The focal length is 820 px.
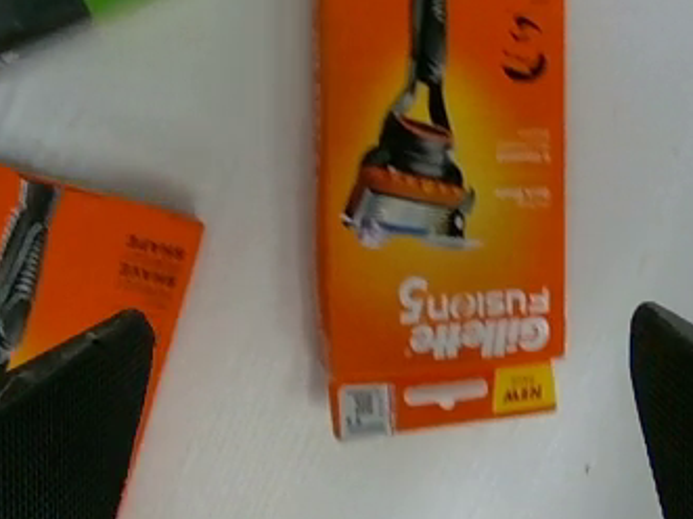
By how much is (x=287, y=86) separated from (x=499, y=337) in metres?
0.129

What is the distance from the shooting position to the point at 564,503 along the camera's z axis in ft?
1.218

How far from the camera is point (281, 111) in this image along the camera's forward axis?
12.44 inches

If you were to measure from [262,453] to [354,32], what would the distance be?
0.167 m

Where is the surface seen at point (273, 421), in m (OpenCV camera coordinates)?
(-0.029, 0.064, 0.330)

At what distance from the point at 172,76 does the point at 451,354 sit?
150 millimetres

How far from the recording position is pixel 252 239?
0.319 meters

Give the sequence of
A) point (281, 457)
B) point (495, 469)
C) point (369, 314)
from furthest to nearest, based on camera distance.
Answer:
point (495, 469) → point (281, 457) → point (369, 314)

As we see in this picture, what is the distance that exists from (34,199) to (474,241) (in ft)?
0.523

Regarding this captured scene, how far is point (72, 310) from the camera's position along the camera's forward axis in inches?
11.10

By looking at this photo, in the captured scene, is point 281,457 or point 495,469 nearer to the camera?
point 281,457

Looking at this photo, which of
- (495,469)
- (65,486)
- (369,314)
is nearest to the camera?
(65,486)

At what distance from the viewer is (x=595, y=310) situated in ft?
1.194

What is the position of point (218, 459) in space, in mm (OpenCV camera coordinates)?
(-49, 78, 326)

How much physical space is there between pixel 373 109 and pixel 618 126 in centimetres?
12.3

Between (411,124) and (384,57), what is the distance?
27 mm

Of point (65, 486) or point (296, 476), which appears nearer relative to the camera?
point (65, 486)

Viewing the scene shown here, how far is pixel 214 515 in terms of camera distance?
32.8 cm

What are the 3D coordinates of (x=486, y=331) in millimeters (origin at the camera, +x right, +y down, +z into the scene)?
(56, 29, 325)

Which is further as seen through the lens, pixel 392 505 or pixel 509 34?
pixel 392 505

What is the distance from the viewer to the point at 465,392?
1.085 feet

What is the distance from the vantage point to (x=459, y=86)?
1.016 feet

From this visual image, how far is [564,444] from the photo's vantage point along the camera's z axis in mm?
368
